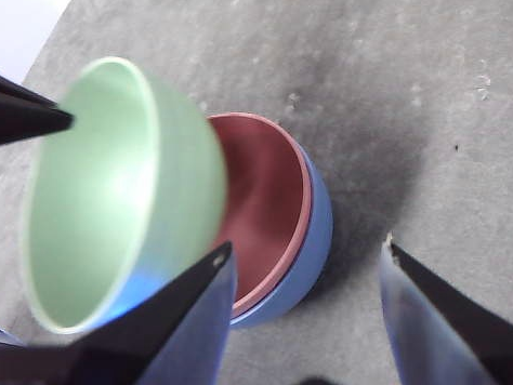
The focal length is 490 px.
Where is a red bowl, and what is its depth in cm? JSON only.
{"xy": [266, 193], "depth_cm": 39.7}
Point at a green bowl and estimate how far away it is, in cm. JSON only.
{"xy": [117, 188], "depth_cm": 33.4}
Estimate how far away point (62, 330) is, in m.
0.25
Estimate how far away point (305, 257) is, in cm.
30.9
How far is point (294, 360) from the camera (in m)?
0.35
